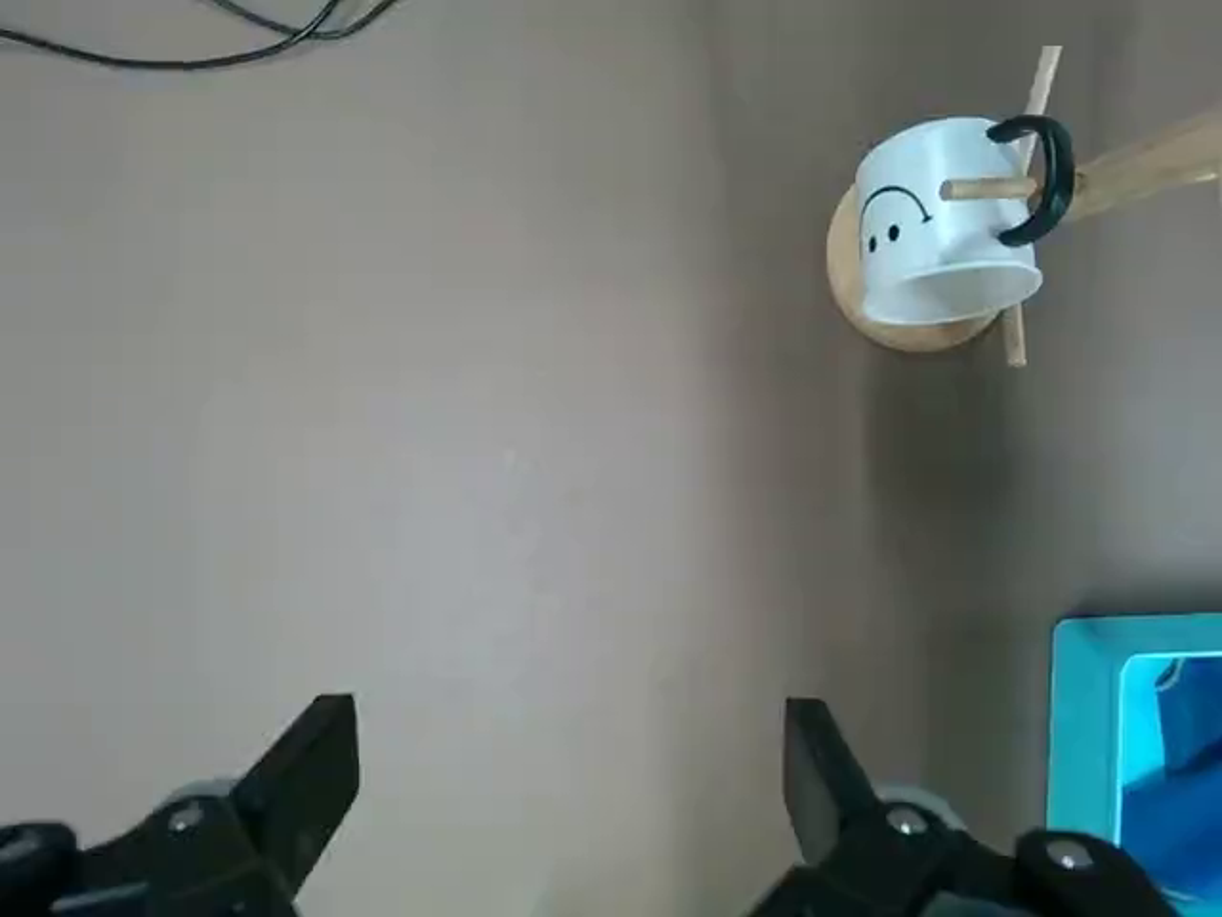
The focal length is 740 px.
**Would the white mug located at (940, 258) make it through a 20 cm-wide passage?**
yep

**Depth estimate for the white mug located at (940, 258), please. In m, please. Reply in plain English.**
Relative to the camera, the white mug located at (940, 258) sits at a depth of 0.379 m.

